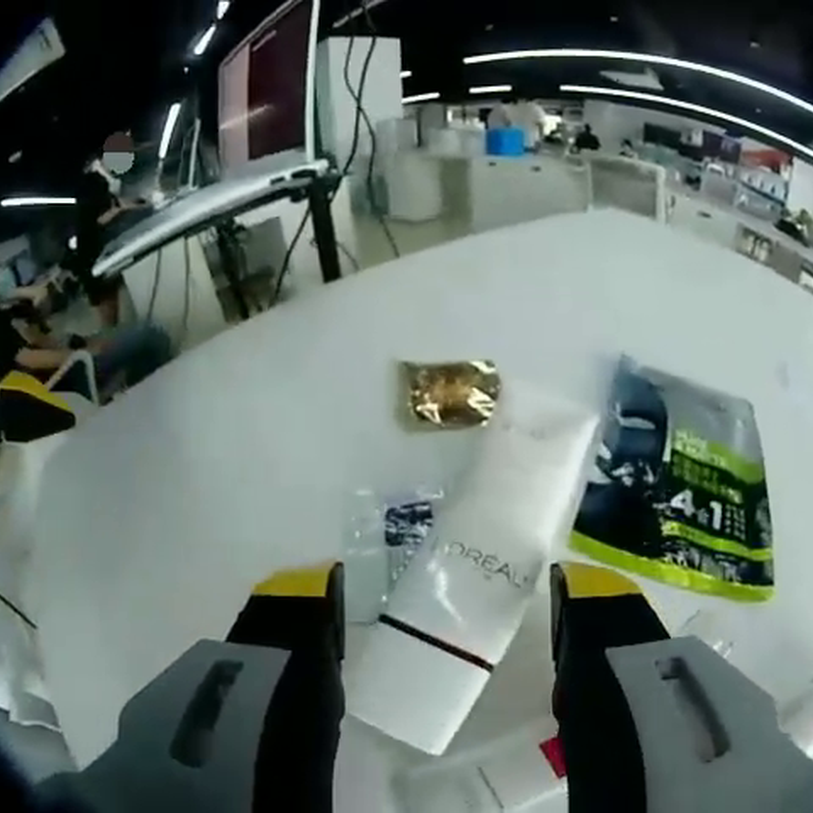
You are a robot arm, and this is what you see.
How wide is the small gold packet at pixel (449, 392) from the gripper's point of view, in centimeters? My estimate is 5.6 centimeters.
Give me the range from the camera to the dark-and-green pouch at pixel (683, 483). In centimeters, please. I'd estimate 15.9 centimeters.
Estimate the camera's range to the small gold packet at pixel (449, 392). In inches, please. About 8.7 inches.
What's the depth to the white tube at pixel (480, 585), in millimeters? The depth is 107 millimeters.
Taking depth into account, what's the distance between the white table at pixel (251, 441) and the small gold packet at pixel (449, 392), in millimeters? The distance is about 128 millimeters.
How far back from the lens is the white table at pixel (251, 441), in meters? Roughly 0.197 meters.
